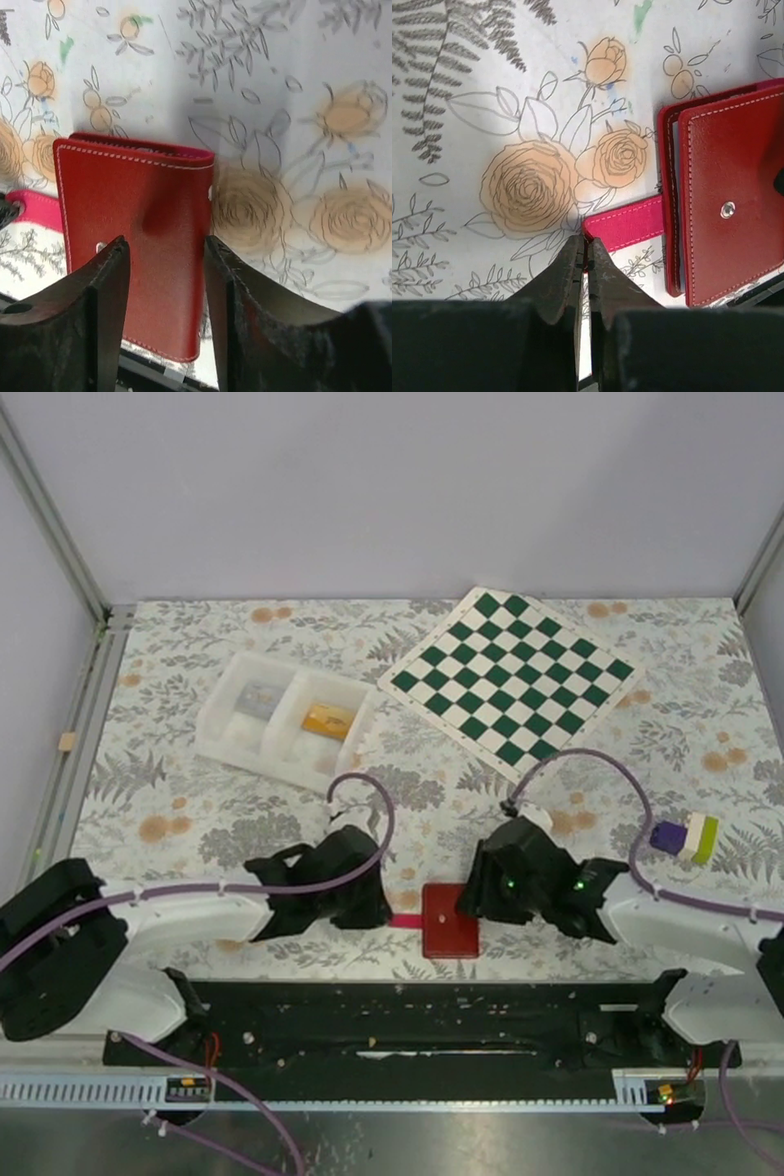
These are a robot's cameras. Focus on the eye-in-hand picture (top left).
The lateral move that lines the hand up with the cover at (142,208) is 1.1 cm left.
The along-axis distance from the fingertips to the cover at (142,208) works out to 1.2 cm.
